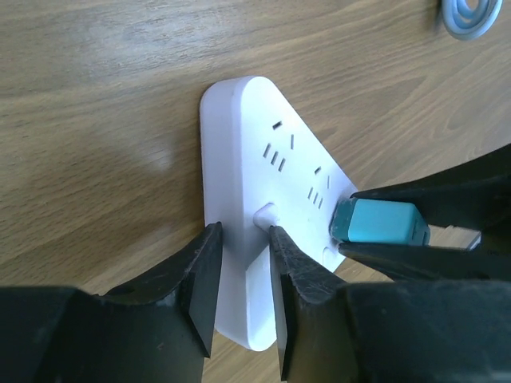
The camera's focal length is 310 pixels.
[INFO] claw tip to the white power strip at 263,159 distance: 3.5 cm
